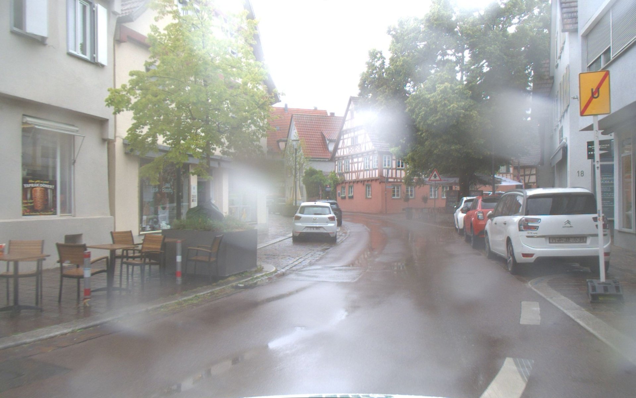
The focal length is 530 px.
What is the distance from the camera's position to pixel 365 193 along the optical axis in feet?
168

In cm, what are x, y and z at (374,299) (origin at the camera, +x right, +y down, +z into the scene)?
(79, 153, 826)

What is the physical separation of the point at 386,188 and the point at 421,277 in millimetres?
38738

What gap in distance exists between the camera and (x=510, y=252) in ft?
36.2

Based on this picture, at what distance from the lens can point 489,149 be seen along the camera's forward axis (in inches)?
1093

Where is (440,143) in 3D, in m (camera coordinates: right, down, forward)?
(5.48, -2.32, 24.99)

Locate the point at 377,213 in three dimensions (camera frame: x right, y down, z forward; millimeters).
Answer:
(4695, 1426, 46333)

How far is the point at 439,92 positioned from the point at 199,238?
16.6 metres

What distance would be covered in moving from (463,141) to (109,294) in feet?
70.0

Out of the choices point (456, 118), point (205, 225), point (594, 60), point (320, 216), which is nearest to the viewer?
point (205, 225)

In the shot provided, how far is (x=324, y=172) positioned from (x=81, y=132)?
164 ft

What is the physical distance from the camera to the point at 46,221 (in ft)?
37.4

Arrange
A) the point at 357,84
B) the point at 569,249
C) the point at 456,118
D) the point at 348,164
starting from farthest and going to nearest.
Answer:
the point at 348,164
the point at 357,84
the point at 456,118
the point at 569,249

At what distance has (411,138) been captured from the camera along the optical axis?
105ft

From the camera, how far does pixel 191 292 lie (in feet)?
31.0

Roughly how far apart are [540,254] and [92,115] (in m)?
10.5

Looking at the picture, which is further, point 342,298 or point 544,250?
point 544,250

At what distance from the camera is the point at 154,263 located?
9.85 meters

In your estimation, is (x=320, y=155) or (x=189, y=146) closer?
(x=189, y=146)

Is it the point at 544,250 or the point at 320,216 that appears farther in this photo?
the point at 320,216

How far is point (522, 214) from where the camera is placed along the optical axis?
10305 mm

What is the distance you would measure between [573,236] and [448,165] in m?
24.0

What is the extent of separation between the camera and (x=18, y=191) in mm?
10840
